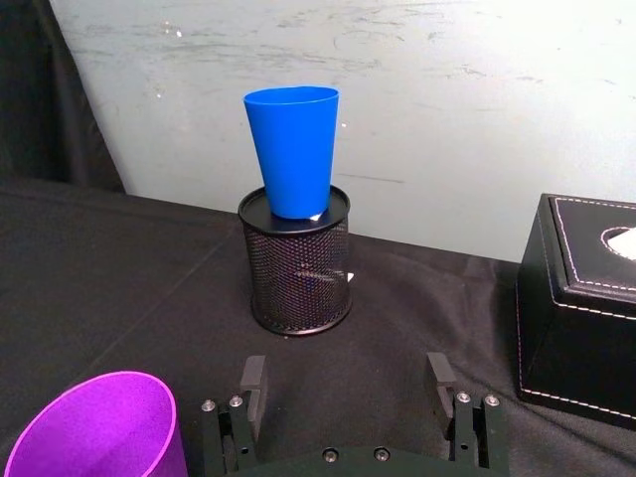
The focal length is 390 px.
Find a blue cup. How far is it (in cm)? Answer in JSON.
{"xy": [292, 119], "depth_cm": 23.5}
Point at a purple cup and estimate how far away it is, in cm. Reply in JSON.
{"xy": [111, 426], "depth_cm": 19.1}
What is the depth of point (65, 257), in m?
0.422
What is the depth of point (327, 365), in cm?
28.6
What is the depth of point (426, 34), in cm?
54.5
